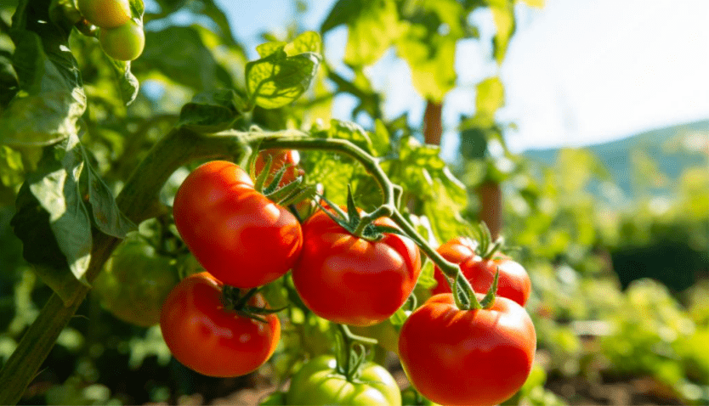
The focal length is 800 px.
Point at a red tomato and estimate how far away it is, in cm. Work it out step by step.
Location: (354, 272)
Edges: (297, 262), (415, 284)
Apparent size = sqrt((415 - 297)^2 + (284 - 262)^2) = 120 px
Actual size ≈ 7.1 cm
Depth = focal length * actual size / apparent size = 800 * 7.1 / 120 = 47.3 cm
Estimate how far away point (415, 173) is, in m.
0.638
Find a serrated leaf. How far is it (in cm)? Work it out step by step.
Location: (65, 202)
Edges: (54, 146), (80, 279)
Apparent size = sqrt((80 - 54)^2 + (279 - 146)^2) = 136 px
Actual size ≈ 6.9 cm
Depth = focal length * actual size / apparent size = 800 * 6.9 / 136 = 40.6 cm
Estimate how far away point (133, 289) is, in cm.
61.9
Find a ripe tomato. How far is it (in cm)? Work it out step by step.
Location: (235, 227)
Edges: (184, 179), (285, 273)
Apparent size = sqrt((285 - 184)^2 + (273 - 179)^2) = 138 px
Actual size ≈ 7.9 cm
Depth = focal length * actual size / apparent size = 800 * 7.9 / 138 = 45.8 cm
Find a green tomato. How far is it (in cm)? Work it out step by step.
Location: (136, 282)
Edges: (124, 320), (148, 244)
Apparent size = sqrt((148 - 124)^2 + (320 - 244)^2) = 80 px
Actual size ≈ 6.3 cm
Depth = focal length * actual size / apparent size = 800 * 6.3 / 80 = 63.0 cm
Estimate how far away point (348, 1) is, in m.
0.777
